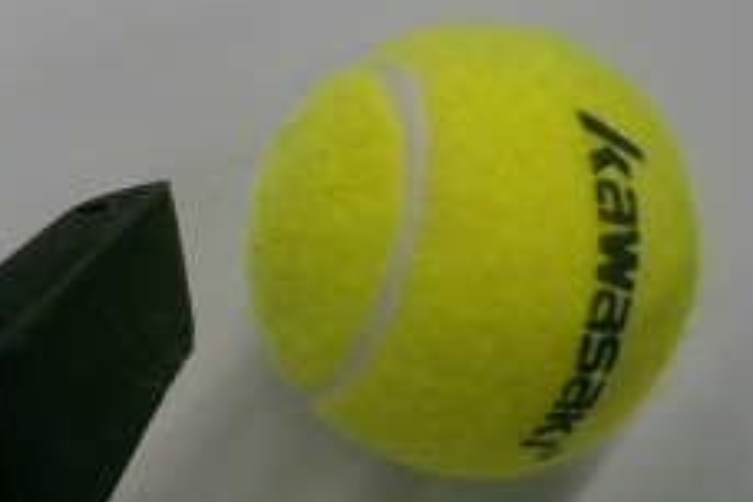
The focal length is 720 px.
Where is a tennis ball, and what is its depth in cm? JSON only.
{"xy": [473, 226], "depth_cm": 7.8}
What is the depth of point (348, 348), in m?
0.085
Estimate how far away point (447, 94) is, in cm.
8.2
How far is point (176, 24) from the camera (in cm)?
15.8
